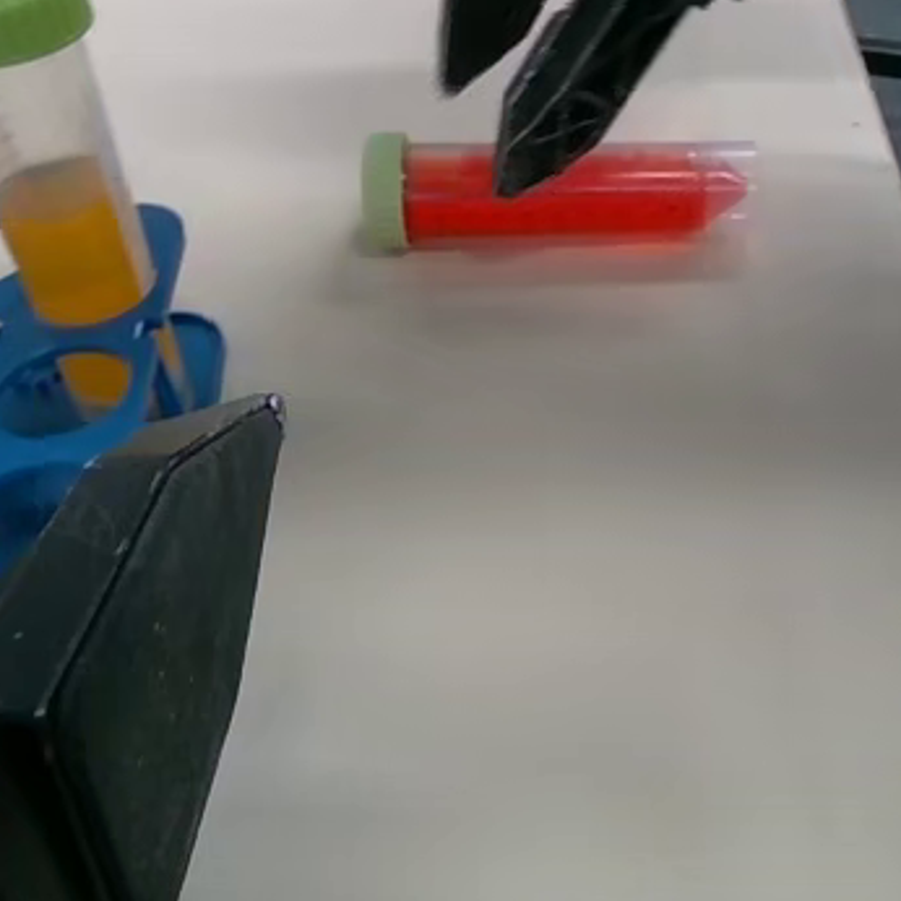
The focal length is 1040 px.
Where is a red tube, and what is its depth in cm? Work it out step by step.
Position in the image: (558, 191)
Opposite edges: (363, 194), (743, 194)
Apparent span = 743 - 363 = 380 px
Actual span ≈ 11.2 cm
Distance from the camera = focal length * actual span / apparent span = 1040 * 11.2 / 380 = 30.7 cm
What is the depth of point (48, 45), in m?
0.189
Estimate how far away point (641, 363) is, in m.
0.279
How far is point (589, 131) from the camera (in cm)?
26.2
